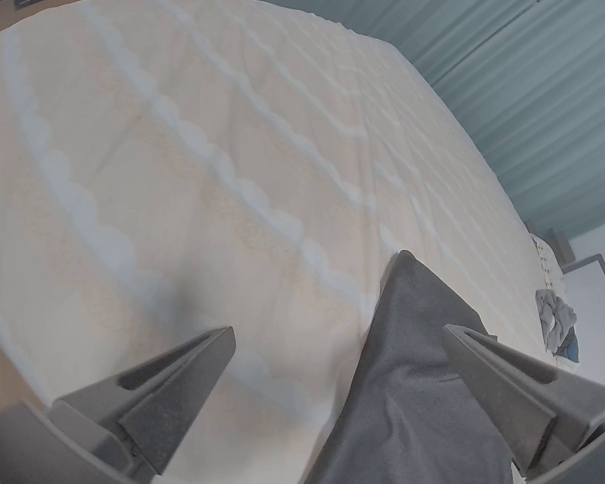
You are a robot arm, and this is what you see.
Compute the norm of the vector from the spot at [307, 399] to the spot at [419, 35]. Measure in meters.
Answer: 1.661 m.
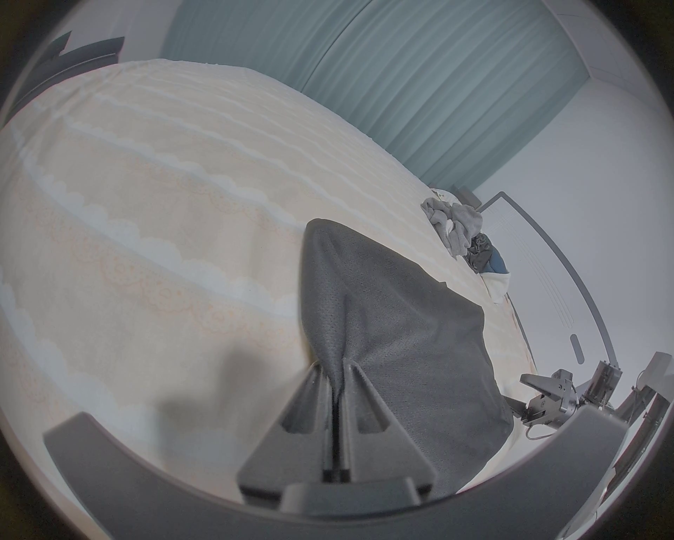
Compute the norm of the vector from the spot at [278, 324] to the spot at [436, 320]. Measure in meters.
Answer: 0.155 m.
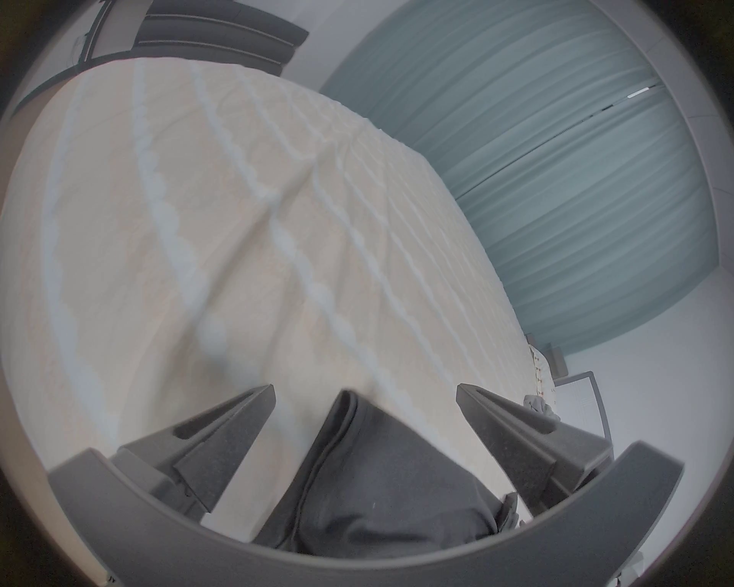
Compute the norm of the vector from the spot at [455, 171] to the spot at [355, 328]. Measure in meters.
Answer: 1.501 m.
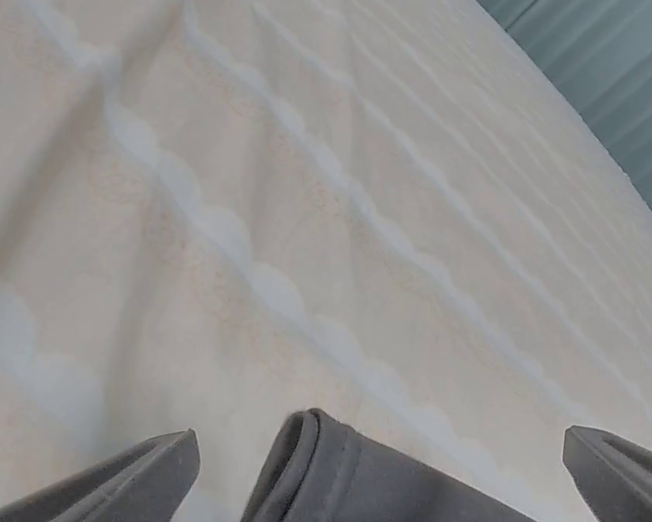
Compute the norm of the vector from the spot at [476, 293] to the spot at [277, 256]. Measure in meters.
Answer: 0.124 m.
